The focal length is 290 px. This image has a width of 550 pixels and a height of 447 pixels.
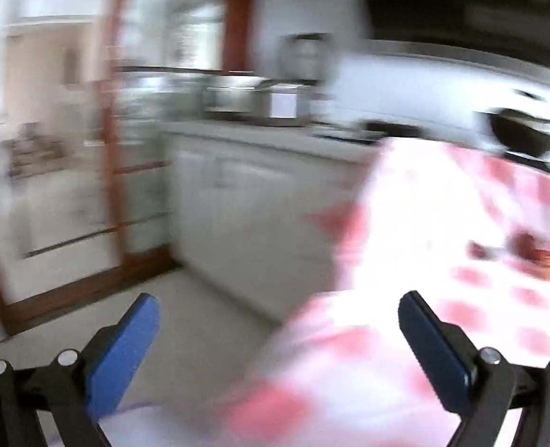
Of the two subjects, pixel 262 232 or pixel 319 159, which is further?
pixel 262 232

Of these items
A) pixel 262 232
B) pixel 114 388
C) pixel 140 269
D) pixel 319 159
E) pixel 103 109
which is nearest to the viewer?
pixel 114 388

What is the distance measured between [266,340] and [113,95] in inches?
50.30

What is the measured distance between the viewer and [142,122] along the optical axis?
4.224 feet

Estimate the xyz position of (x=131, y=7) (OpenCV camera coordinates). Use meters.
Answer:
(-0.706, -1.035, 0.990)

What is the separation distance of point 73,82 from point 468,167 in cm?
151.6

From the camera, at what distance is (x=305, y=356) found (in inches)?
9.33

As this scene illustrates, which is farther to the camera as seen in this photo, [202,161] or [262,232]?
[202,161]

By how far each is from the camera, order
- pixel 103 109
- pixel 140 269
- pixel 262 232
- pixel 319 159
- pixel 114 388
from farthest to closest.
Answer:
1. pixel 140 269
2. pixel 103 109
3. pixel 262 232
4. pixel 319 159
5. pixel 114 388

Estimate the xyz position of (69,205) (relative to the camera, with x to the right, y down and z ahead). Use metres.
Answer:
(-1.045, -0.083, 1.210)

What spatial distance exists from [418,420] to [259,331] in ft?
3.467

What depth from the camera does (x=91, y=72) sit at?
102.1 centimetres

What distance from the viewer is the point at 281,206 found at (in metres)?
0.921

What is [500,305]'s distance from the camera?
0.968 feet

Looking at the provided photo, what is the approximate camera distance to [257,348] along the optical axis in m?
1.078

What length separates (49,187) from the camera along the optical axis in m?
1.114

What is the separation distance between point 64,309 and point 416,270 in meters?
1.490

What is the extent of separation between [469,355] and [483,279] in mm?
398

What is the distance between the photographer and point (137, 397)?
0.796m

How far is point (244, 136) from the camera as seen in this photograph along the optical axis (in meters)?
0.918

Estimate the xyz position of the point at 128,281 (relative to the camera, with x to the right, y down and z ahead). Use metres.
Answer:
(-0.782, 0.313, 1.395)

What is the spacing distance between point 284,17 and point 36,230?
5.625 feet

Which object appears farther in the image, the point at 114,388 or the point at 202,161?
the point at 202,161
